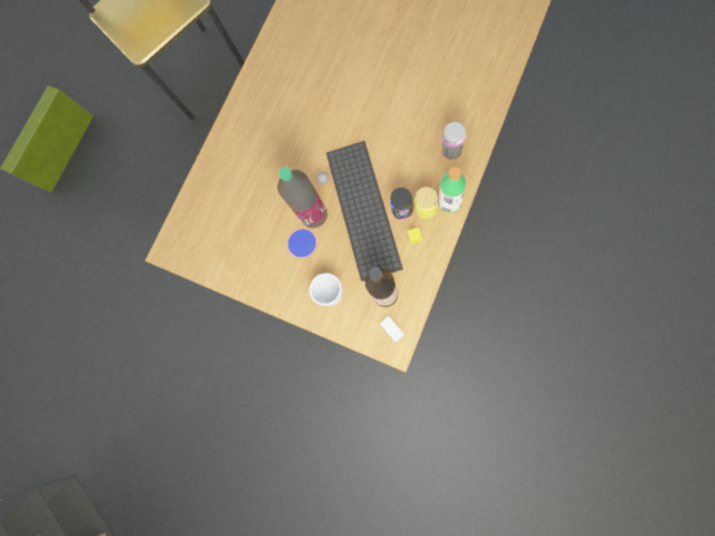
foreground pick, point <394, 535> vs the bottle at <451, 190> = the bottle at <451, 190>
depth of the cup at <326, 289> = 1.34m
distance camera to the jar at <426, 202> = 1.26m
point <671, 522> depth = 1.69m
